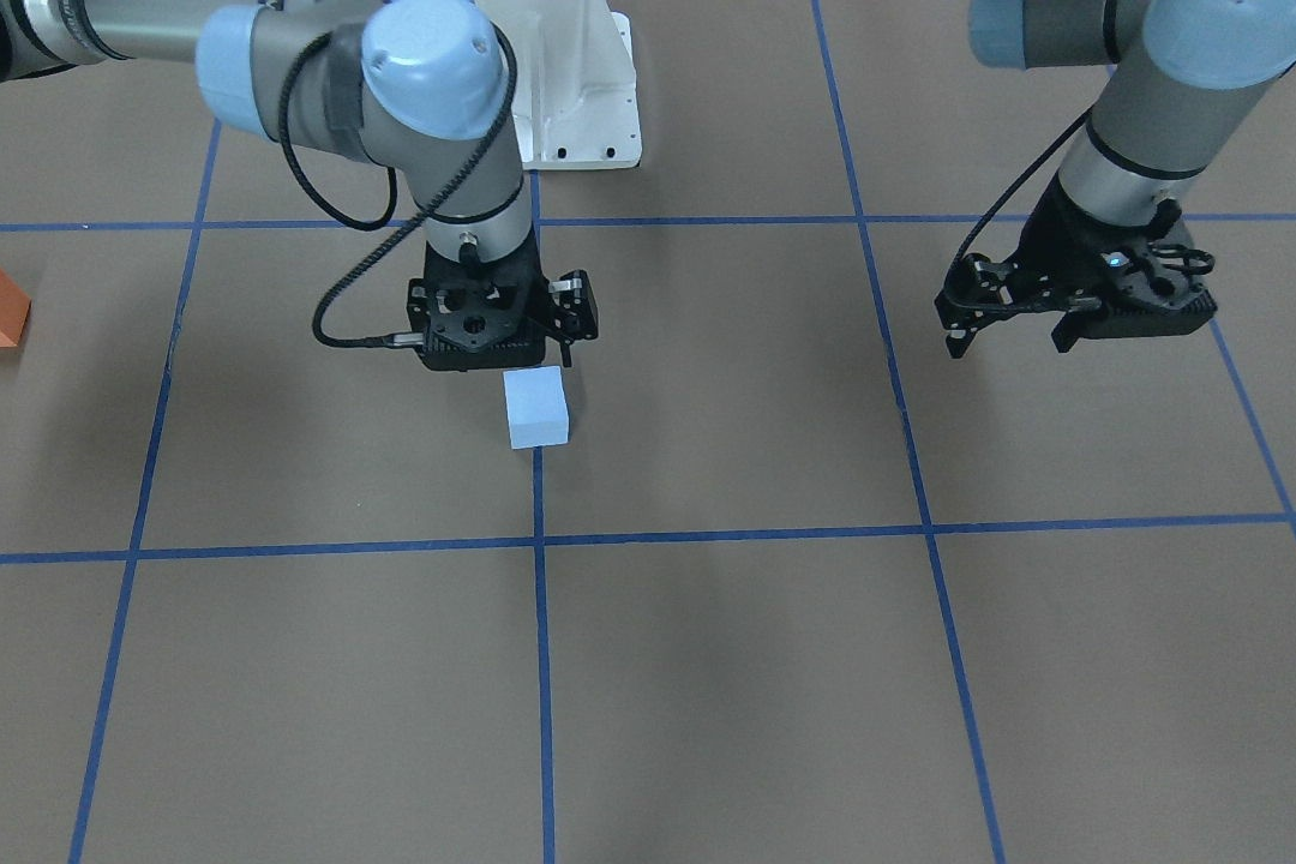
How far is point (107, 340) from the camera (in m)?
0.912
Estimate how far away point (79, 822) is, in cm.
71.3
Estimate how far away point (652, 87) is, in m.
1.090
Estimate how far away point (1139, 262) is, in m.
0.524
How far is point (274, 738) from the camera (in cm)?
74.9
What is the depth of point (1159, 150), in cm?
48.2
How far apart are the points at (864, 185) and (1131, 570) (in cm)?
54.1
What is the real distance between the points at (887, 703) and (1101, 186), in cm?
48.8
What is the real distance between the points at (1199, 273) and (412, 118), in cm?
48.3
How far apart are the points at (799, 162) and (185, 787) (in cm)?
96.4
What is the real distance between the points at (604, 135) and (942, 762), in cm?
79.6
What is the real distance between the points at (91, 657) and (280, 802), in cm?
22.7
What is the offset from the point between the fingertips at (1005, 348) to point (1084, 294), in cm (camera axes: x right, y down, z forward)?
1.6, -3.0, -8.6
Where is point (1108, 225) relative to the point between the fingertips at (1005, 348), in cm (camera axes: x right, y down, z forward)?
-1.4, -6.2, -16.3
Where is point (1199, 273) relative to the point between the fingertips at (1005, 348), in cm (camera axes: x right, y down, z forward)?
3.1, -2.7, -18.2
